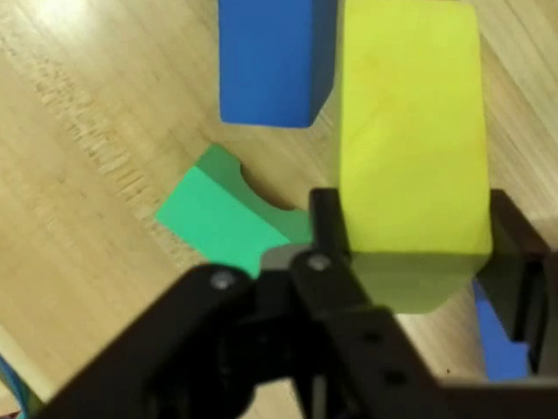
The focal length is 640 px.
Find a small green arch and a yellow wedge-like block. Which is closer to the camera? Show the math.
Small green arch: pixel (224, 218), depth ~ 31.4 cm
Yellow wedge-like block: pixel (415, 118), depth ~ 16.3 cm
Depths: 16.3 < 31.4
Closer: yellow wedge-like block
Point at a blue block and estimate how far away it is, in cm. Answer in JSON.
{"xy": [264, 28], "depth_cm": 23.9}
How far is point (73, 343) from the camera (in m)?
0.41
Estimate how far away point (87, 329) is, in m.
0.41
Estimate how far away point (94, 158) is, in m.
0.36
